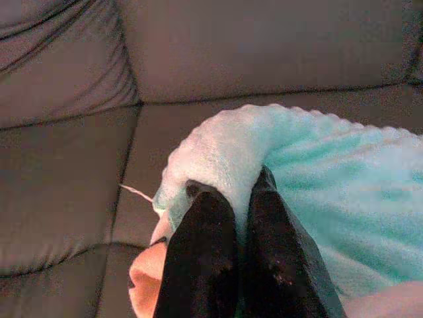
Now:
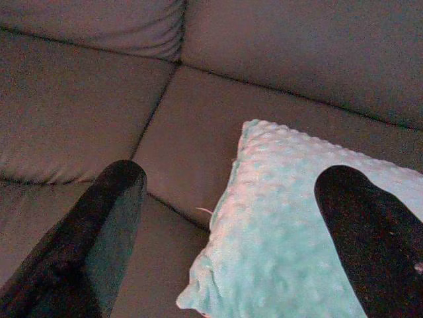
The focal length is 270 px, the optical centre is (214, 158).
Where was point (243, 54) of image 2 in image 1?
[194, 74]
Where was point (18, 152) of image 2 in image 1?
[11, 246]
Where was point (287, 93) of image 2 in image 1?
[250, 95]
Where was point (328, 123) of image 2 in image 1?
hidden
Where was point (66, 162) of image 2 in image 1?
[56, 241]
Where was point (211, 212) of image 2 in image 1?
hidden
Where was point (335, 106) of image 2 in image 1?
[302, 90]
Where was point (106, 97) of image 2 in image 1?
[79, 163]
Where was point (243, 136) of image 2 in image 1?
hidden
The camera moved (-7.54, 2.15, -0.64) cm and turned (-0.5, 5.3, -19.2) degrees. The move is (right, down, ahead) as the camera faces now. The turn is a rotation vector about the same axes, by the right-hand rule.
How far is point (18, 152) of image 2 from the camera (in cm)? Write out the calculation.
Match in image 1: (11, 246)
Lens distortion: small
Corrected for the turn = (11, 246) rotated by (0.5, -5.3, 19.2) degrees = (-50, 169)
Shift in x = -50 - 18 = -68 px
Pixels from centre = -50 - 214 = -264 px
Depth = (focal length · move right - pixels from centre · move ahead) / shift = (270 · (-7.54) - (-264) · (-0.64)) / (-68) = (-2035.8 - 168.96) / (-68) = -2204.76 / (-68) = 32.4 cm
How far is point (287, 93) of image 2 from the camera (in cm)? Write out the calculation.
Match in image 1: (250, 95)
Lens distortion: small
Corrected for the turn = (250, 95) rotated by (0.5, -5.3, 19.2) degrees = (244, 104)
Shift in x = 244 - 287 = -43 px
Pixels from centre = 244 - 214 = 30 px
Depth = (focal length · move right - pixels from centre · move ahead) / shift = (270 · (-7.54) - 30 · (-0.64)) / (-43) = (-2035.8 - (-19.2)) / (-43) = -2016.6 / (-43) = 46.9 cm
